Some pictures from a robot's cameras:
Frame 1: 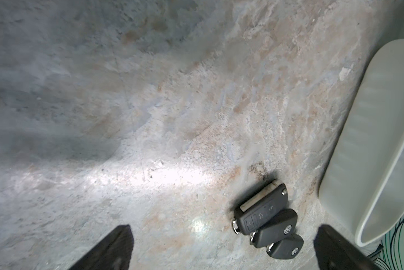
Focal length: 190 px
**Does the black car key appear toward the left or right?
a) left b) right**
b

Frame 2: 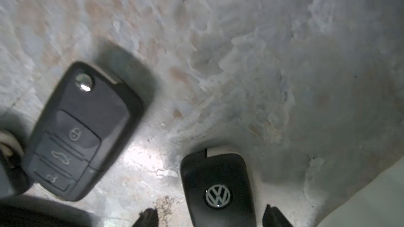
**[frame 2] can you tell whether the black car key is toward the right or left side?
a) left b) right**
a

